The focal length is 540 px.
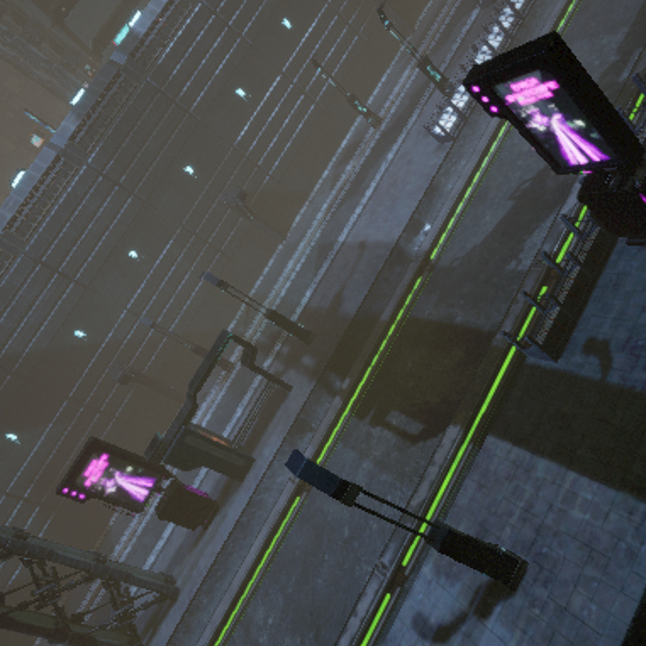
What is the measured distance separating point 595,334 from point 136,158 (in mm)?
28258

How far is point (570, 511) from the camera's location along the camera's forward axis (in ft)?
36.3

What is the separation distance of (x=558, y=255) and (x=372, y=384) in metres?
8.69

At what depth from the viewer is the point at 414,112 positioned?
2990 cm

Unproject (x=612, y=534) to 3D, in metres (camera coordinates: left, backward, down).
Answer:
(-5.64, -10.13, 4.09)

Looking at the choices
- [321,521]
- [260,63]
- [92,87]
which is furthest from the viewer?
[260,63]

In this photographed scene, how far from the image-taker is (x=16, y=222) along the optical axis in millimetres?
31042

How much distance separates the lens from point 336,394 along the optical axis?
2175 cm

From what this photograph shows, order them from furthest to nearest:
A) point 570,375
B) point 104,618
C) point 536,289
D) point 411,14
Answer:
point 411,14, point 104,618, point 536,289, point 570,375

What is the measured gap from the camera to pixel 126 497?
883 inches

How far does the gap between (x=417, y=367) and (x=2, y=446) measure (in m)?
25.0

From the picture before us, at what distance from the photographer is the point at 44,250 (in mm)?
31329

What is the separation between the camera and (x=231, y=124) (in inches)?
1366

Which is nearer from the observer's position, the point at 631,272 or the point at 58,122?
the point at 631,272

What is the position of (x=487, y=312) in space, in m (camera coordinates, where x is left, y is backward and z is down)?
(-5.66, -18.04, -0.36)

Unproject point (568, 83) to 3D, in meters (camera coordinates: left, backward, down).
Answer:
(-4.58, -9.60, -4.44)

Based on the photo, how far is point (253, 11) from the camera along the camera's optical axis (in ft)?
112

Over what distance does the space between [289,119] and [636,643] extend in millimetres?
33828

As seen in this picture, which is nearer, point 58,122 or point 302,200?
point 302,200

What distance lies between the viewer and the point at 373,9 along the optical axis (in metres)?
37.5

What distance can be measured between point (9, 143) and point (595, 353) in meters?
69.0

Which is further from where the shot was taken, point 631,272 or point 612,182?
point 631,272

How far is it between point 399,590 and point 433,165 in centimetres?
1783
